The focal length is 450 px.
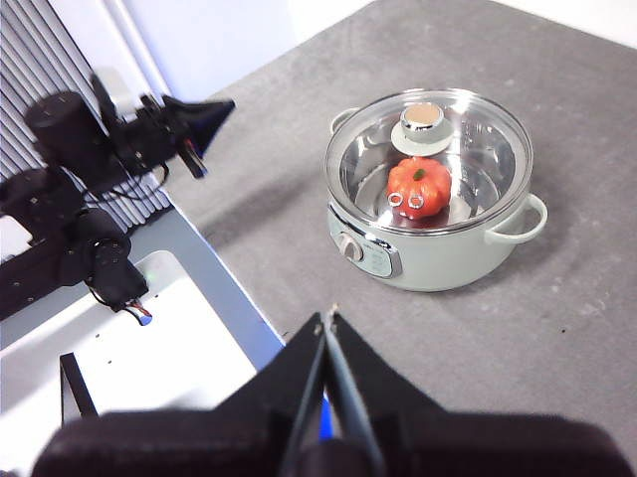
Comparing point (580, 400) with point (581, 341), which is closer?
point (580, 400)

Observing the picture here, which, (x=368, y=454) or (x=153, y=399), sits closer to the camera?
(x=368, y=454)

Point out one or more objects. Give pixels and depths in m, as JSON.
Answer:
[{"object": "orange-red pumpkin", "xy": [418, 185], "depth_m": 0.547}, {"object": "pot", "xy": [428, 204], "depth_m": 0.549}]

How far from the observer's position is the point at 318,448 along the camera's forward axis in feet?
0.264

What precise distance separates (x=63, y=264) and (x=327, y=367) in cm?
46.8

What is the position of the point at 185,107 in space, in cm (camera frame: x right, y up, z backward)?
(-15.6, 14.4, -49.9)

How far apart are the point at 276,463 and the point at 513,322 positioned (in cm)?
52.5

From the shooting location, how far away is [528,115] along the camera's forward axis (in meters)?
0.727

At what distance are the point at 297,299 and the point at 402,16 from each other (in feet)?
2.320

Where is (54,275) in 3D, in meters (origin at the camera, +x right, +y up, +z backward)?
(-0.295, -0.042, -0.489)

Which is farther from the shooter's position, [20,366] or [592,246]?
[20,366]

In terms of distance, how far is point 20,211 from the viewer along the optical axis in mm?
432

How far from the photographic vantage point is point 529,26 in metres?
0.873

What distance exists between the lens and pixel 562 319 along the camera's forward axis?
0.522 meters

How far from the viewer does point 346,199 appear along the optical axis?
1.734 ft

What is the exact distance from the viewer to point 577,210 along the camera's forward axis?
1.989 feet

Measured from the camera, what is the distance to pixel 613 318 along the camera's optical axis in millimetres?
512

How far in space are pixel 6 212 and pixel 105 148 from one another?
0.107m
